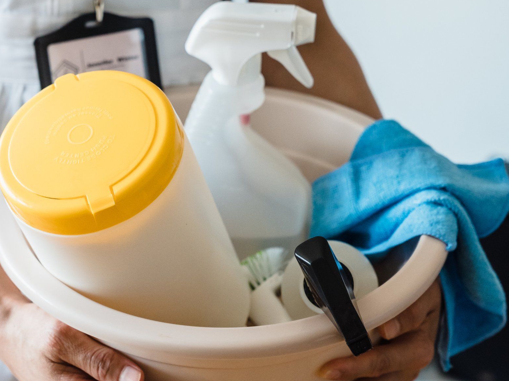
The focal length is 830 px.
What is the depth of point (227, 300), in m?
0.604
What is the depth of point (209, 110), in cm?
65.0
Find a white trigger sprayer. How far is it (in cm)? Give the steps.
Pixel: (227, 130)
Edges: (240, 4), (256, 250)
Size in the image = sqrt((256 - 240)^2 + (250 - 4)^2) = 247 px
Physical size ≈ 19.5 cm
Depth = focal length * physical size / size in the image = 830 * 19.5 / 247 = 65.5 cm
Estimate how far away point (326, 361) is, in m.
0.570
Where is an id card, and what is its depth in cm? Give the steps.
Pixel: (99, 48)
Edges: (36, 52), (154, 44)
Size in the image = sqrt((154 - 36)^2 + (52 - 44)^2) = 118 px
Physical size ≈ 10.6 cm
Depth = focal length * physical size / size in the image = 830 * 10.6 / 118 = 74.6 cm
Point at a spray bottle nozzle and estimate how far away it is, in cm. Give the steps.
Pixel: (252, 39)
Edges: (186, 42), (314, 37)
Size in the image = sqrt((314 - 186)^2 + (42 - 37)^2) = 128 px
Physical size ≈ 9.5 cm
Depth = focal length * physical size / size in the image = 830 * 9.5 / 128 = 61.6 cm
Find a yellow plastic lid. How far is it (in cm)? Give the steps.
Pixel: (89, 153)
Edges: (4, 194), (174, 111)
Size in the image = sqrt((174 - 4)^2 + (194 - 111)^2) = 189 px
Physical size ≈ 12.3 cm
Depth = focal length * physical size / size in the image = 830 * 12.3 / 189 = 54.0 cm
